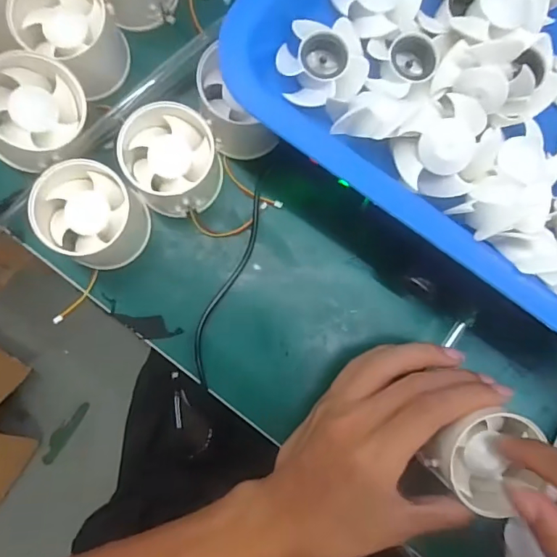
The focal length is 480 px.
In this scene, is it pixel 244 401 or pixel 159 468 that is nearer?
pixel 244 401

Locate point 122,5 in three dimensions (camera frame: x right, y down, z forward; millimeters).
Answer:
(-94, -165, 290)

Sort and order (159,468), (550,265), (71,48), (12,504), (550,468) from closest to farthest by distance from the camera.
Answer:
1. (550,468)
2. (550,265)
3. (71,48)
4. (159,468)
5. (12,504)

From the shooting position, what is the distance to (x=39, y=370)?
98.7 centimetres

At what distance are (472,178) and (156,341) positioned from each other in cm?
20.3

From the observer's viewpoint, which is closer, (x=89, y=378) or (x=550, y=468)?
(x=550, y=468)

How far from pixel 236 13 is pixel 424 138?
0.103m

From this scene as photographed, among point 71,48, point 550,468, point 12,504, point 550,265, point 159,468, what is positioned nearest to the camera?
point 550,468

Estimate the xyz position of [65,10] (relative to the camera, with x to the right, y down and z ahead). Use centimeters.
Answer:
(-12.0, -15.1, 27.1)

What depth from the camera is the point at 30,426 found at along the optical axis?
3.226 ft

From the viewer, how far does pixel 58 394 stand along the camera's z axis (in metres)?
0.990

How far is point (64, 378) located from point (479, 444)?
0.934 metres

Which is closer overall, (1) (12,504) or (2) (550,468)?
(2) (550,468)

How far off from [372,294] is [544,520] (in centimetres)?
15.2

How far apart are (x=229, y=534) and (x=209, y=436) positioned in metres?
0.159

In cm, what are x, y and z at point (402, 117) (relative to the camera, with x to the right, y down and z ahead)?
(5.6, -7.3, 21.8)

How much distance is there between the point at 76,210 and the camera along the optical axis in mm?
268

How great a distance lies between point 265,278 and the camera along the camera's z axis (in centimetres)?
30.9

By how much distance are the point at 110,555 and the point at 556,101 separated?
14.24 inches

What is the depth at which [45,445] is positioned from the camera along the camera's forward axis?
3.204 ft

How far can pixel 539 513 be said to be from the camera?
198 mm

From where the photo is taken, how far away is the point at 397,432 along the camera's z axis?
23.5cm

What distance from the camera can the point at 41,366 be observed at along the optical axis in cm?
98.6
